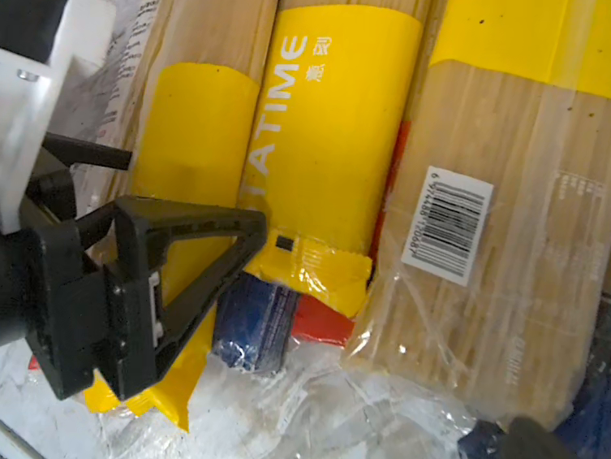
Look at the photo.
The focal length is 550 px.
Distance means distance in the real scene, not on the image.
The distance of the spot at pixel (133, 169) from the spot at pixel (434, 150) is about 13.9 centimetres.
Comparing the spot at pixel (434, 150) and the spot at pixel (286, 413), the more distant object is the spot at pixel (286, 413).
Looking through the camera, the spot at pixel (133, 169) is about 25.8 centimetres away.
